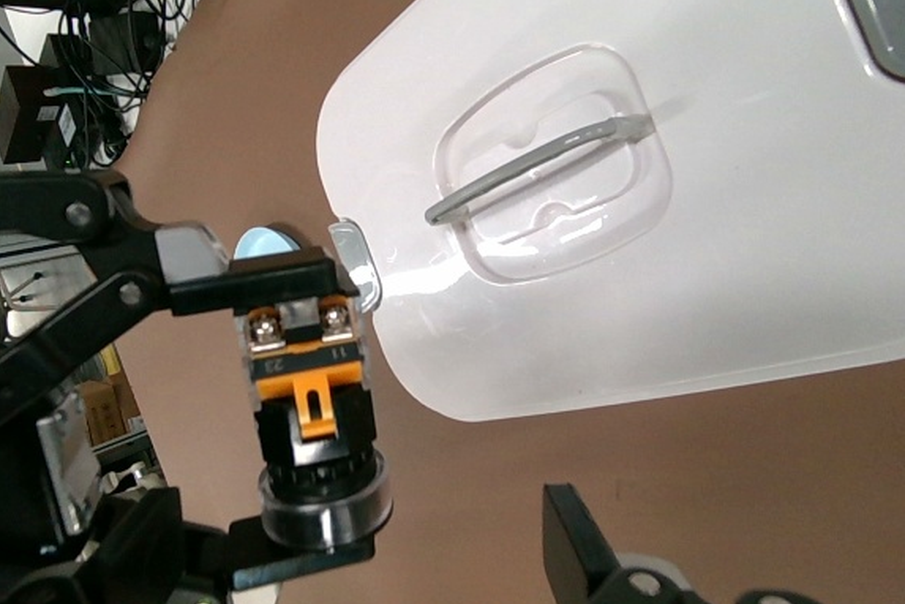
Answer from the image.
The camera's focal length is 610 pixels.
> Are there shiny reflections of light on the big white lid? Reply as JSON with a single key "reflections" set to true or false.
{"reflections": true}
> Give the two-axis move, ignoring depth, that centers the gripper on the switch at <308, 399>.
Left 1.2 cm, then up 3.1 cm
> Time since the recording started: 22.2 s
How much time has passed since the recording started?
22.2 seconds have passed since the recording started.
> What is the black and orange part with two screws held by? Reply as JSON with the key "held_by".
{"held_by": "the black gripper"}
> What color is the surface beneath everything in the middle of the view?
Plain brown
